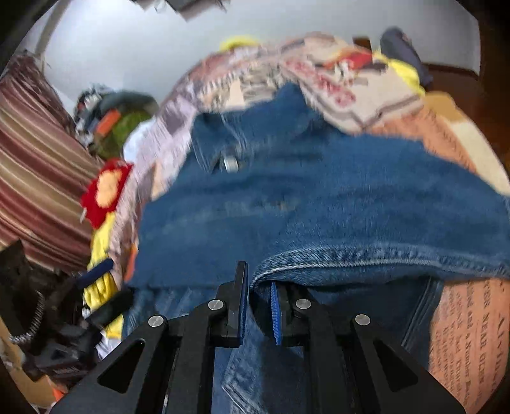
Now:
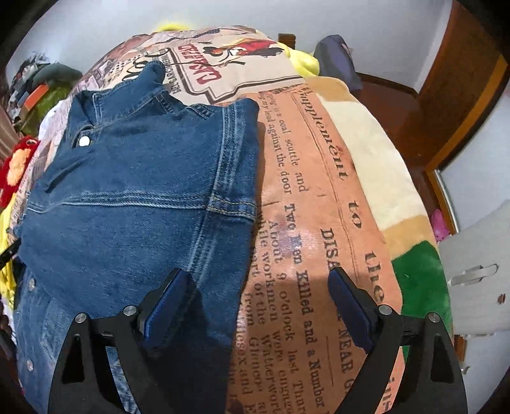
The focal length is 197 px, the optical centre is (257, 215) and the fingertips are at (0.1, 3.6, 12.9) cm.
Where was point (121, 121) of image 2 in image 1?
[279, 145]
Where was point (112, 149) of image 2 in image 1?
[284, 177]
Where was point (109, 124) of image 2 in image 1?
[263, 148]
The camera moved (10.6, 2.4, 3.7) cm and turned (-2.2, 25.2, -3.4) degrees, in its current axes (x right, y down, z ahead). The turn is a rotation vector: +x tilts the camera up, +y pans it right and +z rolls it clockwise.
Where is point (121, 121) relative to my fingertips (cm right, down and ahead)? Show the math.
In image 1: (279, 145)
Lens distortion: too large to triangulate
Depth by eye ≈ 18.7 cm
Right of the camera ≈ -17.5 cm
Down from the camera ≈ -12.1 cm
Offset = (right, down, depth) - fingertips = (-17.5, -12.1, 18.7) - (0.1, 3.6, 12.9) = (-17.6, -15.7, 5.8) cm
If I closed now, would that point be between the fingertips? no
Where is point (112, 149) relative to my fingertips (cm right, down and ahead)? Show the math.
In image 1: (284, 177)
Lens distortion: too large to triangulate
Depth by eye ≈ 17.6 cm
Right of the camera ≈ -17.0 cm
Down from the camera ≈ -7.7 cm
Offset = (right, down, depth) - fingertips = (-17.0, -7.7, 17.6) - (0.1, 3.6, 12.9) = (-17.1, -11.3, 4.7) cm
If I closed now, would that point be between the fingertips? no
